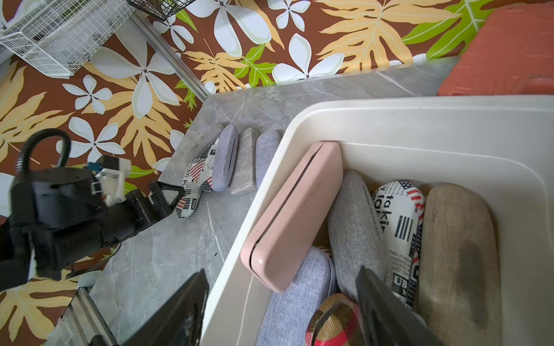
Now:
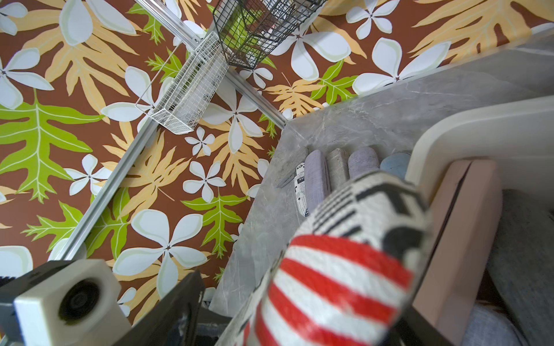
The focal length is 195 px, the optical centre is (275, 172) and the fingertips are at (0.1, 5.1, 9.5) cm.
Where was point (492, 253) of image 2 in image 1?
[330, 212]
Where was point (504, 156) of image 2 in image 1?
[343, 141]
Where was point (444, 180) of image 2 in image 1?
[305, 155]
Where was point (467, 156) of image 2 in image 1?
[325, 139]
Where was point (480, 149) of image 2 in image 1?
[331, 134]
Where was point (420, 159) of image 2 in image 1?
[289, 136]
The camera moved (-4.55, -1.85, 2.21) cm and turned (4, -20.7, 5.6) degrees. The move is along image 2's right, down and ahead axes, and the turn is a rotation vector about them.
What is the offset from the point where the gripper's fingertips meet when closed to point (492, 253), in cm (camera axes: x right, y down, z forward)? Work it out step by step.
In image 1: (330, 212)
Lens distortion: small
Corrected for the turn = (330, 212) rotated by (-4, 20.7, -5.6) degrees = (427, 225)
Shift in x = 427 - 492 = -65 px
Pixels from centre = 427 - 275 = 152 px
Depth = (focal length × move right - pixels from centre × move ahead) / shift = (195 × (-4.55) - 152 × 2.21) / (-65) = (-887.25 - 335.92) / (-65) = -1223.17 / (-65) = 18.8 cm
Right of the camera ≈ 21.1 cm
Down from the camera ≈ 7.4 cm
From the fingertips = (right, down, depth) - fingertips = (21.1, 7.4, 18.8) - (0.1, 5.1, 9.5) = (21.0, 2.3, 9.3) cm
If I closed now, would that point be between the fingertips? no
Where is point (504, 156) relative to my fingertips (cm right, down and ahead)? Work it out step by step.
In image 1: (343, 141)
Lens distortion: small
Corrected for the turn = (343, 141) rotated by (-4, 20.7, -5.6) degrees = (433, 138)
Shift in x = 433 - 504 = -71 px
Pixels from centre = 433 - 275 = 158 px
Depth = (focal length × move right - pixels from centre × move ahead) / shift = (195 × (-4.55) - 158 × 2.21) / (-71) = (-887.25 - 349.18) / (-71) = -1236.43 / (-71) = 17.4 cm
Right of the camera ≈ 20.6 cm
Down from the camera ≈ -1.3 cm
From the fingertips = (right, down, depth) - fingertips = (20.6, -1.3, 17.4) - (0.1, 5.1, 9.5) = (20.5, -6.4, 7.9) cm
If I closed now, would that point be between the fingertips? no
